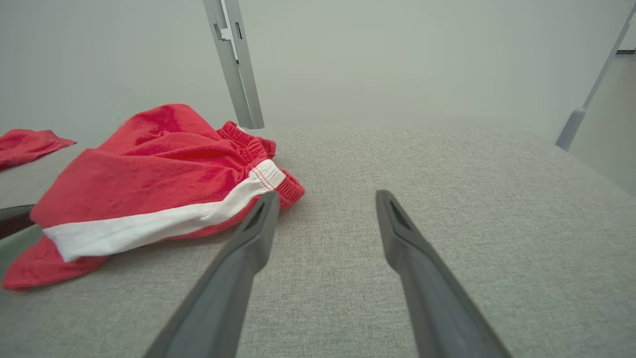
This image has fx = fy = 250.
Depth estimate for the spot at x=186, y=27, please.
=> It's roughly 567 millimetres from the lens.
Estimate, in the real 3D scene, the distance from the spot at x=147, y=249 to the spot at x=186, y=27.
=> 581 millimetres
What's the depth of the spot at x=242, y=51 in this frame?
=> The depth is 596 millimetres.
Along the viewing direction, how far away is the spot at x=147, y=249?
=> The spot at x=147, y=249 sits about 202 millimetres away.
